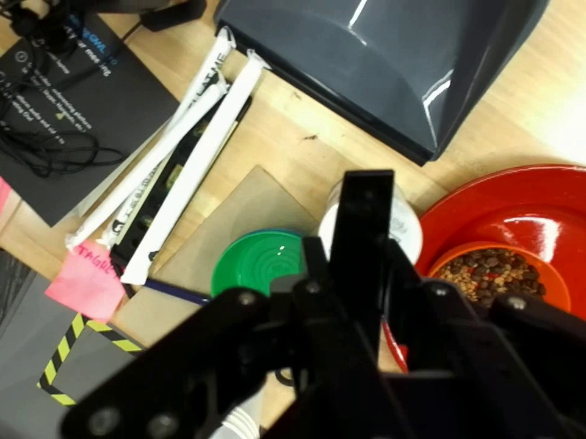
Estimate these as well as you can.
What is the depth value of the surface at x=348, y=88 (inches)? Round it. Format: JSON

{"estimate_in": 16}

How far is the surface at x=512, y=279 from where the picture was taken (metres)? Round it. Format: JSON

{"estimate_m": 0.41}

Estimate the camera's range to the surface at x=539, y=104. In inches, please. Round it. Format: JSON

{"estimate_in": 15}

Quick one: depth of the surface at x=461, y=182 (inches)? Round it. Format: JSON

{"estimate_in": 16}

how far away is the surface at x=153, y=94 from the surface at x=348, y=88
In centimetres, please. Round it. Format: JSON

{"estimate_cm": 18}

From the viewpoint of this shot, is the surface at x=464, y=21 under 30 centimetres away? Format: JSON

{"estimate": false}

